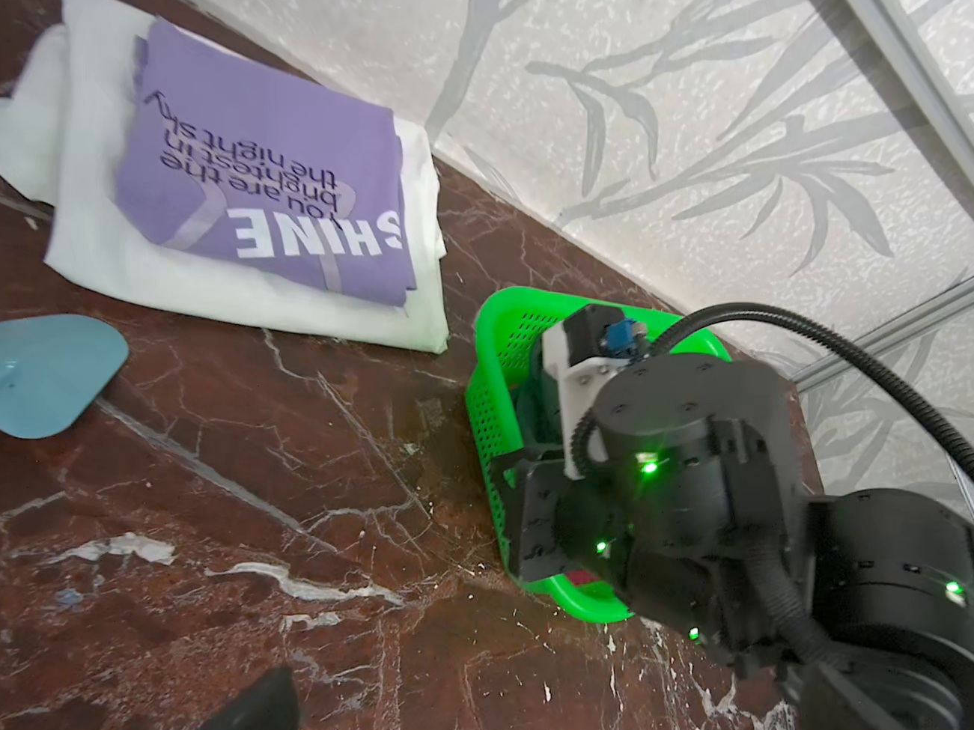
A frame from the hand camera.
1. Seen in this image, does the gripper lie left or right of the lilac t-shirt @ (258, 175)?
Right.
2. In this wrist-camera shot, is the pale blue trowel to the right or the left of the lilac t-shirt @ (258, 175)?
Left.
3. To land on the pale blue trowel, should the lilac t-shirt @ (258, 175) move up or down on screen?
Down.
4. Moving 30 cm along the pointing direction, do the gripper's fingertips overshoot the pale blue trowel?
Yes.
